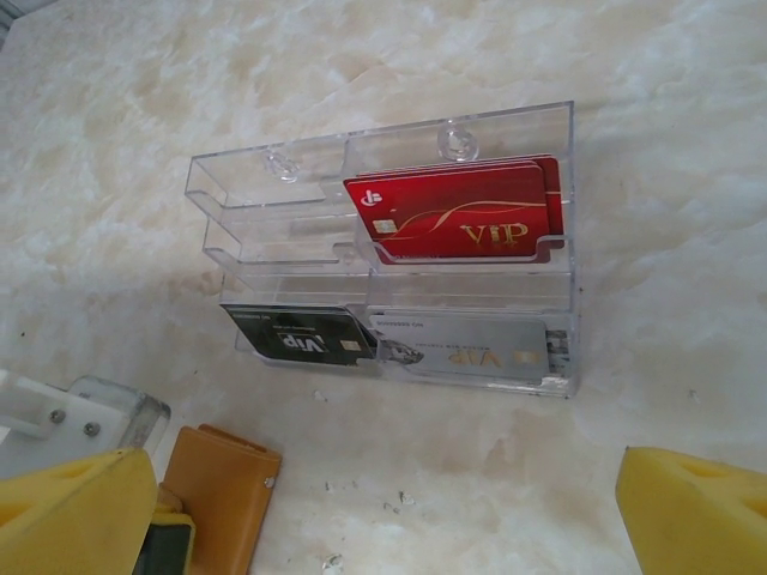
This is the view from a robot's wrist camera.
gripper-frame vertical shift to the red card seen at 456,216: 12 millimeters up
end effector to the red card seen at 456,216 axial: 135 millimeters
the red card seen at 456,216 offset from gripper (L/R): 32 millimeters right
L/R offset to the pale silver credit card seen at 467,357: 43 millimeters right
measured fingertip distance to the black card seen at 294,338: 195 millimeters
